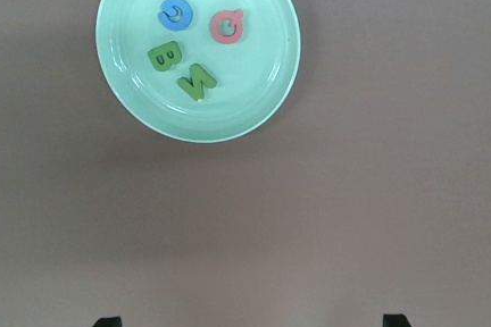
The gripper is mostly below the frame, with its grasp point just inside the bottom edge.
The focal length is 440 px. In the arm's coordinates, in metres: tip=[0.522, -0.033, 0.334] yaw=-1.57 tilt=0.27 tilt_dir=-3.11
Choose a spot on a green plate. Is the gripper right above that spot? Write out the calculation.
Green plate: pixel (217, 93)
Spot straight below the gripper: (265, 104)
Gap right in the image ≈ -0.052 m
Gap up in the image ≈ 0.008 m
Image right, in the arm's axes = (cos(yaw), sin(yaw)) = (cos(-1.57), sin(-1.57)) = (0.001, -1.000)
Image up, in the arm's axes = (-sin(yaw), cos(yaw)) = (1.000, 0.001)
Move = gap right * image right + gap up * image up = -0.052 * (0.001, -1.000) + 0.008 * (1.000, 0.001) = (0.008, 0.052) m
New position = tip + move = (0.522, -0.033) + (0.008, 0.052) = (0.530, 0.019) m
Length of the move = sqrt(0.008^2 + 0.052^2) = 0.053 m
Lined up (within 0.02 m)? 0.053 >= 0.02, so no
